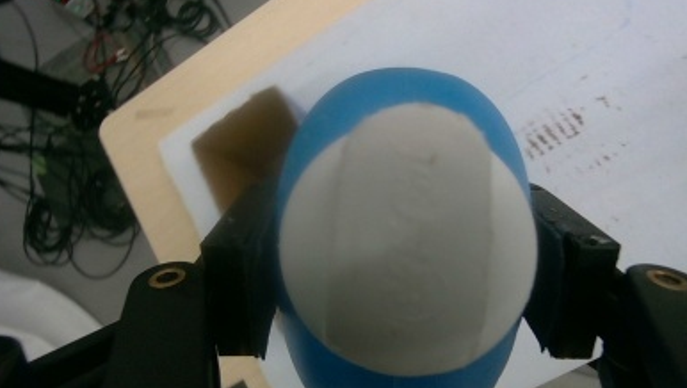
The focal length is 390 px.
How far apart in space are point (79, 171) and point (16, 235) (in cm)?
41.4

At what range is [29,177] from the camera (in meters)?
1.370

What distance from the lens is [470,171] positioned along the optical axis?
0.066 m

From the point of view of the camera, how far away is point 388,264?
0.221ft

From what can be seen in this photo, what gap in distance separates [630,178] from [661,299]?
441 mm

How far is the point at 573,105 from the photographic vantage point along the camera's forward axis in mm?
431

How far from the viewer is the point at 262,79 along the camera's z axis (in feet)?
1.697

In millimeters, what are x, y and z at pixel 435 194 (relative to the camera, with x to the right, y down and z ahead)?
(16, 0, 66)

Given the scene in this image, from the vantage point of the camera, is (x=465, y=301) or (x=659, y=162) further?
(x=659, y=162)

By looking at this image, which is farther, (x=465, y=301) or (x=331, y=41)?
(x=331, y=41)

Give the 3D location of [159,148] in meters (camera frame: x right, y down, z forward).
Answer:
(-0.265, -0.065, 0.560)

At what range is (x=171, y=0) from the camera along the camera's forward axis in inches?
51.66

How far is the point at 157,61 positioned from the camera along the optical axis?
1.312 metres

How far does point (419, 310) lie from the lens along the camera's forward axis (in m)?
0.068

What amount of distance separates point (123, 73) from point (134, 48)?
9.3 cm

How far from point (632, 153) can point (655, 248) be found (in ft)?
0.346

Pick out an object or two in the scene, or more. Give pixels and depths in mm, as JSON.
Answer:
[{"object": "bottle", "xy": [406, 244], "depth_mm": 67}]

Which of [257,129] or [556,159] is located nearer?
[257,129]
